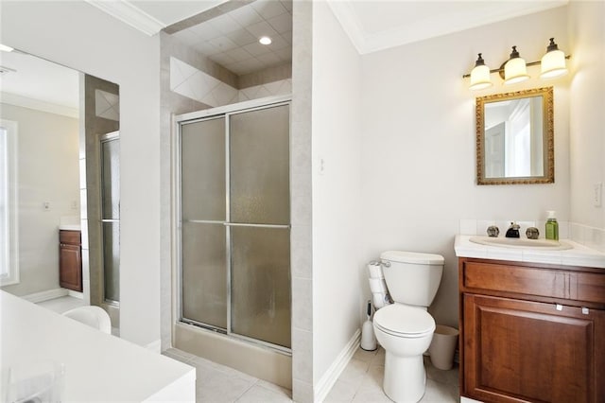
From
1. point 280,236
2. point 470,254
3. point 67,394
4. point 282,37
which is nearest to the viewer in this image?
point 67,394

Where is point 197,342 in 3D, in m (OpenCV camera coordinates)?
(-0.82, 1.10, 2.31)

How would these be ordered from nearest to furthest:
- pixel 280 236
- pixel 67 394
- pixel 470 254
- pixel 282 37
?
pixel 67 394 < pixel 470 254 < pixel 280 236 < pixel 282 37

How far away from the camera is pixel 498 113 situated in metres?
2.16

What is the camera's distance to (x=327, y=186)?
77.3 inches

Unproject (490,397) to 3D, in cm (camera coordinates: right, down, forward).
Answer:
(105, 110, 167)

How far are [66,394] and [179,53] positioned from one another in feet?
8.74

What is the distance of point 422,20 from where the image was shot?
90.0 inches

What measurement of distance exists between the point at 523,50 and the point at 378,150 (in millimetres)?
1191

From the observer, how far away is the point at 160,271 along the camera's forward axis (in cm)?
236

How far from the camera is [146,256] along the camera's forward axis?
226cm

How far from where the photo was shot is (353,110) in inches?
95.8

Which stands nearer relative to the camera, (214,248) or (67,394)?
(67,394)

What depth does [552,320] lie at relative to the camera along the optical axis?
1534 millimetres

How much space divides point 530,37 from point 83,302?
11.5 feet

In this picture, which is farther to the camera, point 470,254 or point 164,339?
point 164,339

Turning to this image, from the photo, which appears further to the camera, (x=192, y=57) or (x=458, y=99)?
(x=192, y=57)

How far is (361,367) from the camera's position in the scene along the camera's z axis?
2156 mm

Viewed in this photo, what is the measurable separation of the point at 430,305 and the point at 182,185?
2209mm

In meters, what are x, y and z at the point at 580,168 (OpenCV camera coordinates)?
(1.68, -0.20, 1.79)

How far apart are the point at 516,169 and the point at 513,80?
0.60 meters

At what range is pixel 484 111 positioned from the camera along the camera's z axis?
218 centimetres

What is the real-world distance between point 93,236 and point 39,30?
124 cm
